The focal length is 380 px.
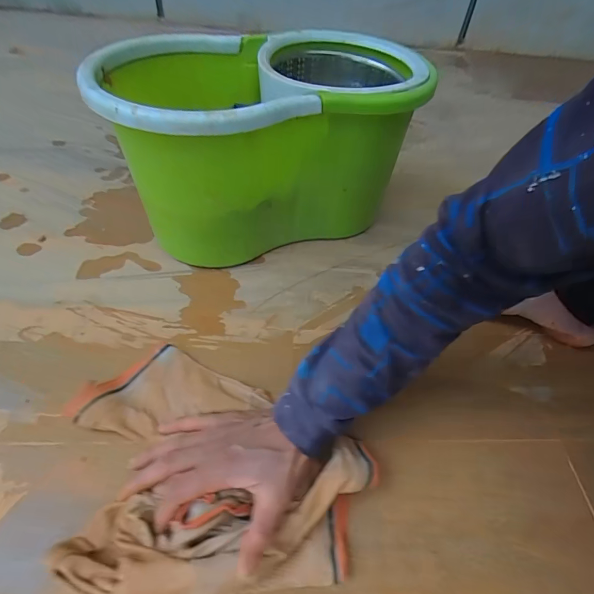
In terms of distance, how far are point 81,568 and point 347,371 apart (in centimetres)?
26.4

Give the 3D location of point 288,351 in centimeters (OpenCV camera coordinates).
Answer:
(-1.0, 7.0, 47.9)

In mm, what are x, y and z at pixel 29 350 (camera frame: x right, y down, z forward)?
(-315, 64, 454)

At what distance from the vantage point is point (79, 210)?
0.635m

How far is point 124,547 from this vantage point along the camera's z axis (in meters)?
0.314

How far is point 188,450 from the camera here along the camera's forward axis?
349 millimetres

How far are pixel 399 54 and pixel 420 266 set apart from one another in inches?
16.24

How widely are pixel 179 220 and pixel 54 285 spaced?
0.669ft

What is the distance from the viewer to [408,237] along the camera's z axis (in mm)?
630

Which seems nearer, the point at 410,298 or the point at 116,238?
the point at 410,298

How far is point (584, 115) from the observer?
220mm

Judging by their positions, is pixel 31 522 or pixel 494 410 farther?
pixel 494 410

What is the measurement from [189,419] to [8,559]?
179mm

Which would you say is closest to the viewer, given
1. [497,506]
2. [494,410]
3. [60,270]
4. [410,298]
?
[410,298]

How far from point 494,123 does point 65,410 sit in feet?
3.634

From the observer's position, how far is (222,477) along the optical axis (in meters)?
0.322

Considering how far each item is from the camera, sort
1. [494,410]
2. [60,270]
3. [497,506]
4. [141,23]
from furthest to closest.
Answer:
1. [141,23]
2. [60,270]
3. [494,410]
4. [497,506]

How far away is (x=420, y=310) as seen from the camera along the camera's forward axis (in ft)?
1.035

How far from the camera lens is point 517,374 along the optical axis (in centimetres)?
47.3

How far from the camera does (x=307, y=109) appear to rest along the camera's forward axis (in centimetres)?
42.5

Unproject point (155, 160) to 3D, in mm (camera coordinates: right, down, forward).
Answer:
(-154, -148, 423)

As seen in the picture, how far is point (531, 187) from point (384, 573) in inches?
13.29
